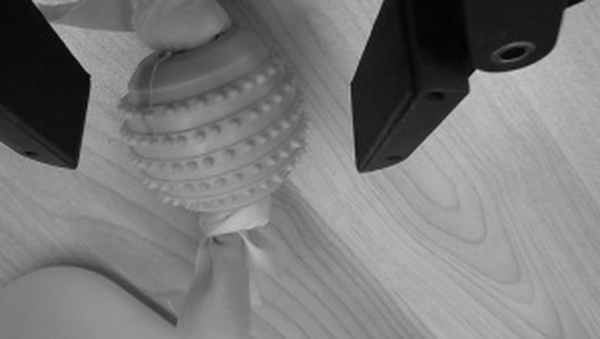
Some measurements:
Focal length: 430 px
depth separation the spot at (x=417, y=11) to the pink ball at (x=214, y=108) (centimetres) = 3.9
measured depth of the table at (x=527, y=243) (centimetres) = 20.0
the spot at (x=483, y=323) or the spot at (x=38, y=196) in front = spot at (x=38, y=196)
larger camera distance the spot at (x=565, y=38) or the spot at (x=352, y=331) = spot at (x=352, y=331)
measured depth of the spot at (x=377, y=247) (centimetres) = 19.4
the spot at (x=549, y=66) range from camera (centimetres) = 16.9
